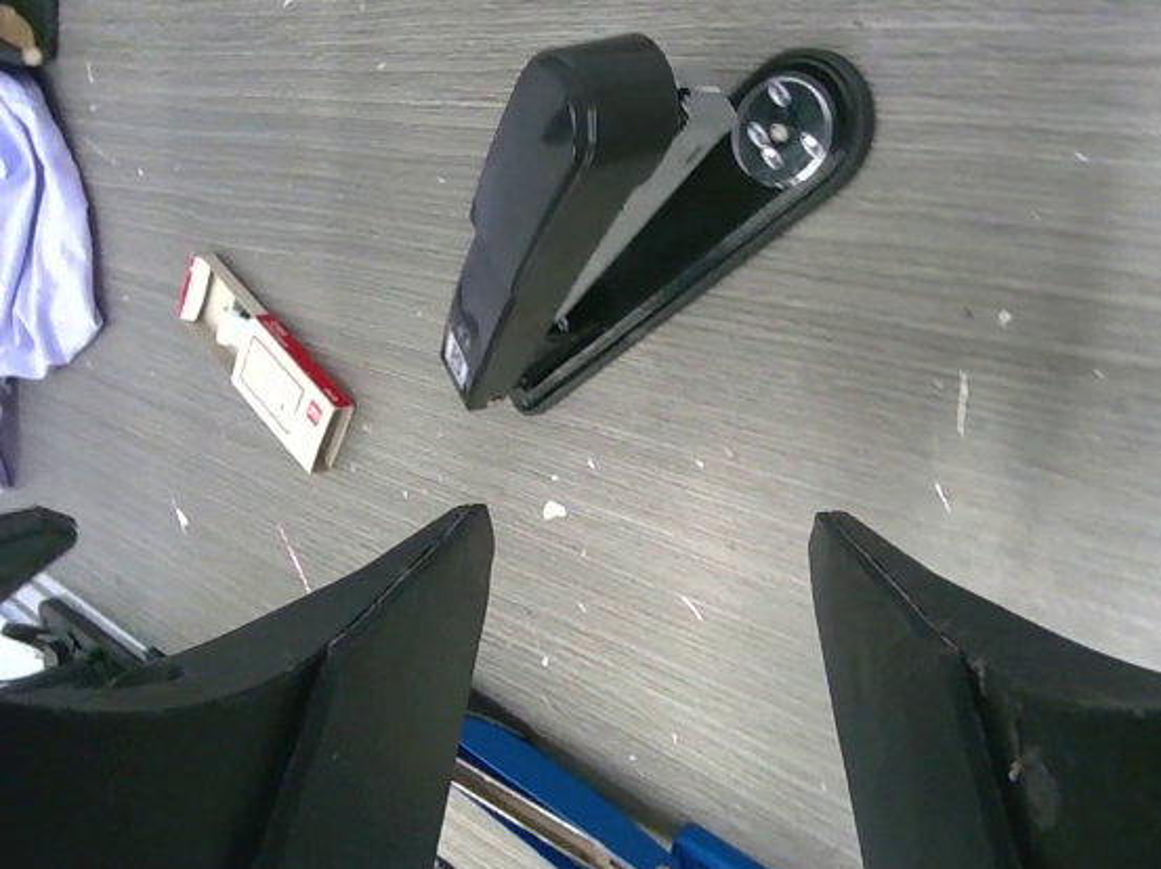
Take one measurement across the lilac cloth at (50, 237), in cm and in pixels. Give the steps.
Physical size ≈ 14.8 cm
Opposite edges: (50, 116), (50, 368)
Apparent size = 368 − 116 = 252 px
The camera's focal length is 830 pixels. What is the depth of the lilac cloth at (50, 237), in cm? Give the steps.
Depth = focal length × physical size / apparent size = 830 × 14.8 / 252 = 48.7 cm
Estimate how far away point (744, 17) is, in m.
0.236
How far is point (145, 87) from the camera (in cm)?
41.2
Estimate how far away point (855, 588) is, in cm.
11.6
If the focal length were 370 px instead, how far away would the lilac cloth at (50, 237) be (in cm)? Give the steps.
Depth = focal length × physical size / apparent size = 370 × 14.8 / 252 = 21.7 cm
